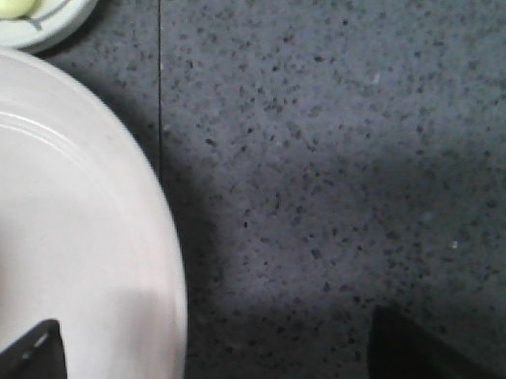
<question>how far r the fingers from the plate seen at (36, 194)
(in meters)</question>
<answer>0.097 m.</answer>
